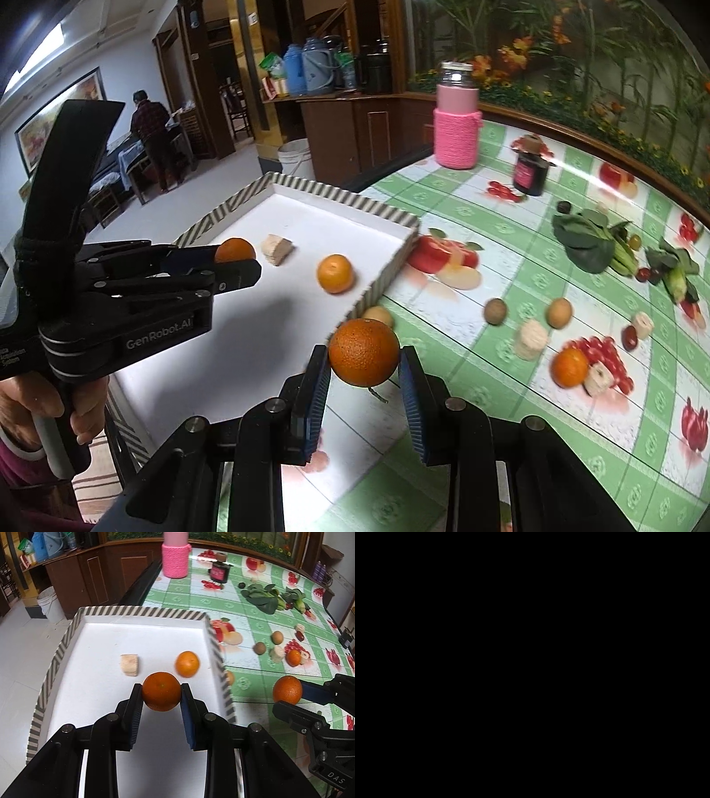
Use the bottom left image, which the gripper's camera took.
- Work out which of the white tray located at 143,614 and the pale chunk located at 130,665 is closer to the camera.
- The pale chunk.
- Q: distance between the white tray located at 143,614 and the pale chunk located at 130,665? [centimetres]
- 10.1 cm.
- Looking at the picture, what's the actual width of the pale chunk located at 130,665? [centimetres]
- 2.3 cm.
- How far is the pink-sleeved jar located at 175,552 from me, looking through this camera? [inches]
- 13.8 in.
